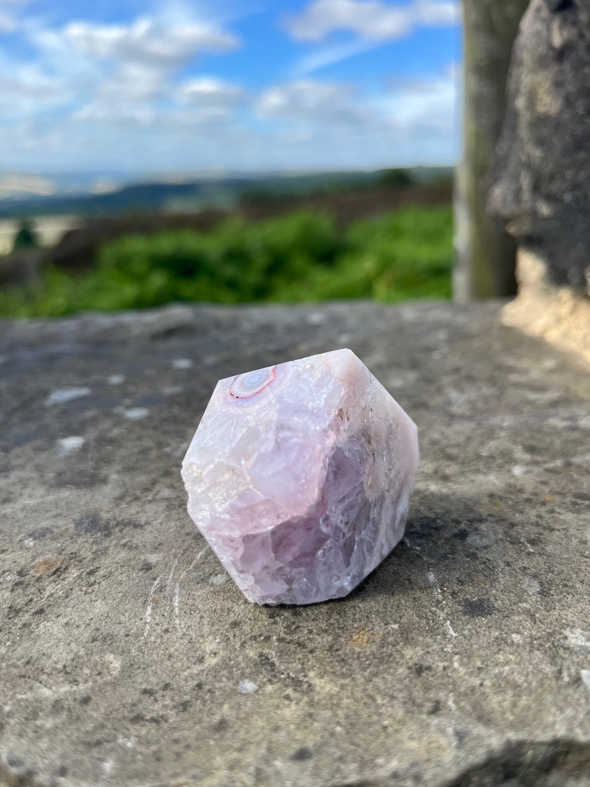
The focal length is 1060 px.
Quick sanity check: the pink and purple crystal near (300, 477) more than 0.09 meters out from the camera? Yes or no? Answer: yes
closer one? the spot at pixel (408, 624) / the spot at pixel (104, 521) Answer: the spot at pixel (408, 624)
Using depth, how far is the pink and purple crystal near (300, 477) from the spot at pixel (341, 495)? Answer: 0.011 meters
